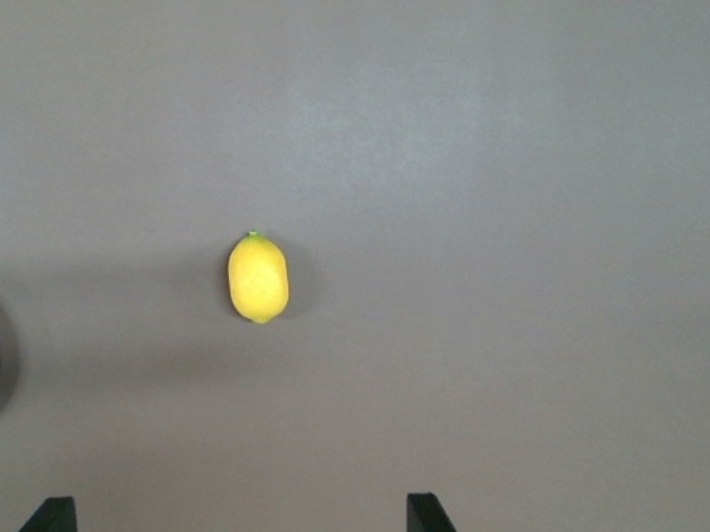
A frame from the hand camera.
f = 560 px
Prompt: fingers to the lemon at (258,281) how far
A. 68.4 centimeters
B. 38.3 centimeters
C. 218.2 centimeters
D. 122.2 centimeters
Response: B

